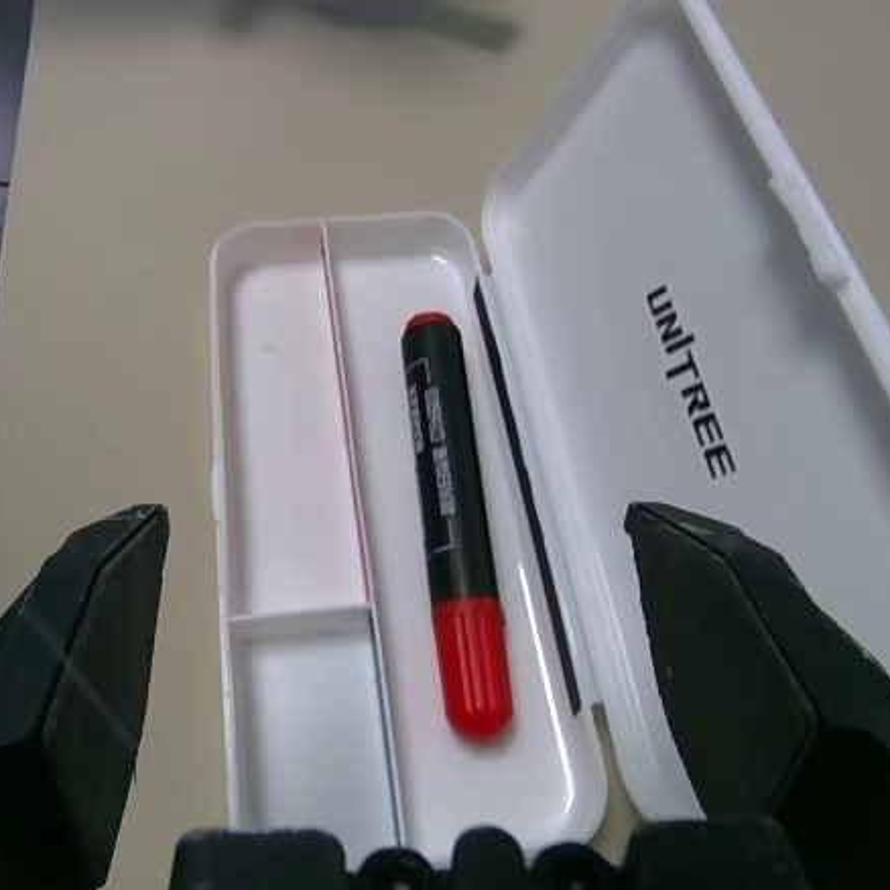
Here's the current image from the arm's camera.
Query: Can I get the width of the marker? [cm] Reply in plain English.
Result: Looks like 1.6 centimetres.
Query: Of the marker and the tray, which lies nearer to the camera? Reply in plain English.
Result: The marker.
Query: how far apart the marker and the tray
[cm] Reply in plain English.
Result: Estimated: 6.8 centimetres.
